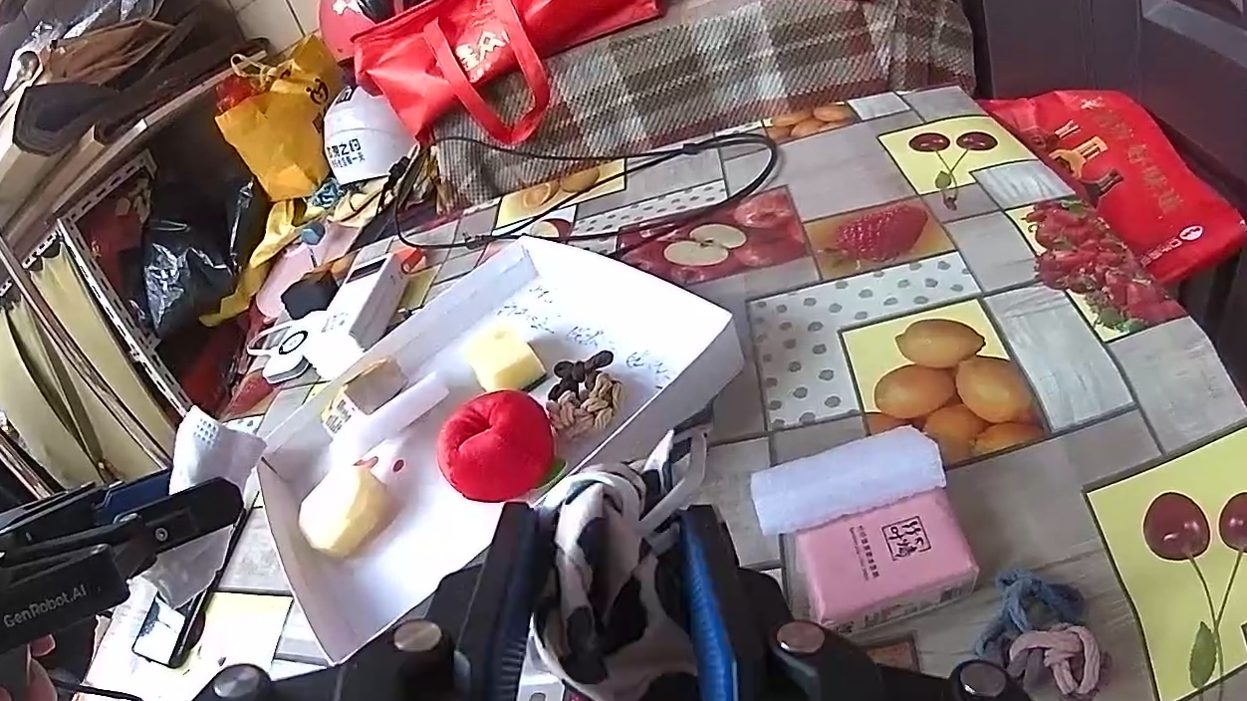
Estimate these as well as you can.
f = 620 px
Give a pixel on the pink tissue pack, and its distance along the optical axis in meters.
(883, 561), 0.228 m
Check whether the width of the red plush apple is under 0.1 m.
yes
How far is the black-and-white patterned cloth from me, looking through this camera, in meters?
0.114
